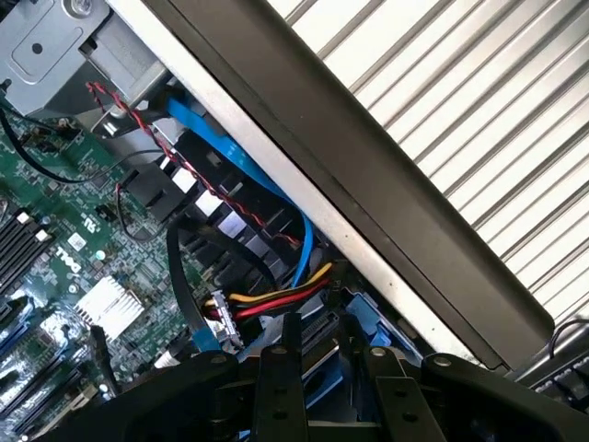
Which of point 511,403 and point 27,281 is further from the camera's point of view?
point 27,281

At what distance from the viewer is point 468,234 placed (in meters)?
0.16

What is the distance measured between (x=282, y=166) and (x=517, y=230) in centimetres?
27.5

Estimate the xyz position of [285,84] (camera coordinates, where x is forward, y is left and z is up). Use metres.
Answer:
(0.145, 0.003, 0.057)

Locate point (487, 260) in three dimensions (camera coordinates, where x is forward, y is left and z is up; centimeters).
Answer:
(15.7, -8.4, -1.5)

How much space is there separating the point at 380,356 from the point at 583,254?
0.32 m

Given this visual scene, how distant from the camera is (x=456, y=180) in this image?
0.32m

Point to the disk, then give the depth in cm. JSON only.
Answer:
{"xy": [322, 382], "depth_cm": 21.3}

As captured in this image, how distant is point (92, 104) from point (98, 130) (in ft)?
0.37

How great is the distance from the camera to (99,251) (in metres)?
0.31

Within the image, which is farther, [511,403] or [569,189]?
[569,189]

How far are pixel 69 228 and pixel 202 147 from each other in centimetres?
17.8

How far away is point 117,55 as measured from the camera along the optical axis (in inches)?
8.44

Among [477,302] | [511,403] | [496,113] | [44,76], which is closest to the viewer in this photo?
[511,403]

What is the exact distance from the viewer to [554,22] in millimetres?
292

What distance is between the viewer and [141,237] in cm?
31.2

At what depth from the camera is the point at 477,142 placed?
12.46 inches

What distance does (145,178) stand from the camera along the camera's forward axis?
229 millimetres
